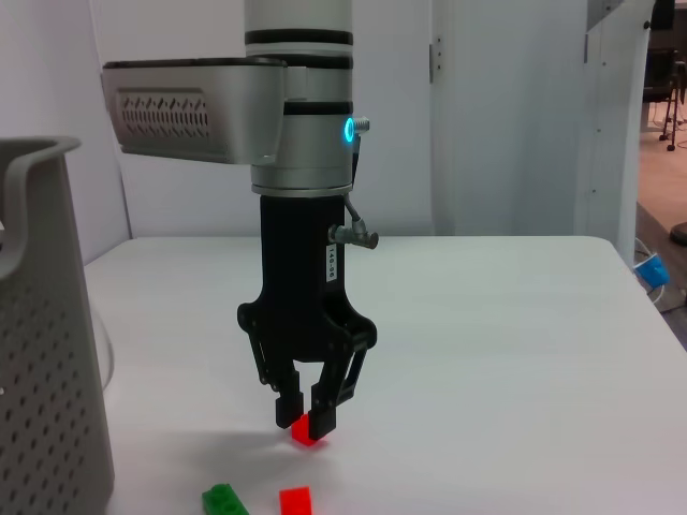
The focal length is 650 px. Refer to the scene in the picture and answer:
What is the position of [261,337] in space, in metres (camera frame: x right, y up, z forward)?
(-0.041, -0.041, 0.356)

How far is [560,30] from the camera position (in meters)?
0.750

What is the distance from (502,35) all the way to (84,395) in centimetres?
61.5

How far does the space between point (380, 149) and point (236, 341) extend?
34.8 centimetres

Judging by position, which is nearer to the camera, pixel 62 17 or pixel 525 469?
pixel 525 469

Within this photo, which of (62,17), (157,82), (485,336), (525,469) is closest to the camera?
(157,82)

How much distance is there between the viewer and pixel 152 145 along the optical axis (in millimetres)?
295

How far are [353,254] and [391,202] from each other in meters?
0.114

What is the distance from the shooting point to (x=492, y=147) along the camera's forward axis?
30.69 inches

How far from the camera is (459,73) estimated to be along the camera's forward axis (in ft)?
2.476

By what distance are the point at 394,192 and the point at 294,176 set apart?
506 mm

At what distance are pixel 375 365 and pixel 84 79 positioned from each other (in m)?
0.517

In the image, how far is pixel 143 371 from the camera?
49.6 centimetres

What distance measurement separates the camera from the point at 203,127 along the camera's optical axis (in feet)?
0.895

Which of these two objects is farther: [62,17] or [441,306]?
[62,17]

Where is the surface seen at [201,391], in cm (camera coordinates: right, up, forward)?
(-9.5, -9.1, 46.3)

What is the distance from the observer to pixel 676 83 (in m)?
4.602

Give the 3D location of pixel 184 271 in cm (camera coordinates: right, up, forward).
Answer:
(-16.4, -1.1, 70.5)

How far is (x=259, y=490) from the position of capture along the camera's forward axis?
35.8cm

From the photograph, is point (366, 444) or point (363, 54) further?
point (363, 54)

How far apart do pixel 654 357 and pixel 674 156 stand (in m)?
4.184

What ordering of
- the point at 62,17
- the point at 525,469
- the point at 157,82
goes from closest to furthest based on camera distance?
1. the point at 157,82
2. the point at 525,469
3. the point at 62,17

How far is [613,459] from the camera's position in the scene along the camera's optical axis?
366 millimetres
